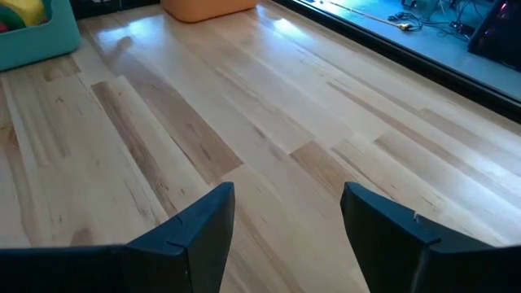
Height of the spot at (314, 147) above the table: 0 millimetres
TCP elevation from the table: 122 millimetres
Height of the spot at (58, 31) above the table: 37 millimetres
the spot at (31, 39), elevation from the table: 35 millimetres
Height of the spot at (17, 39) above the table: 39 millimetres
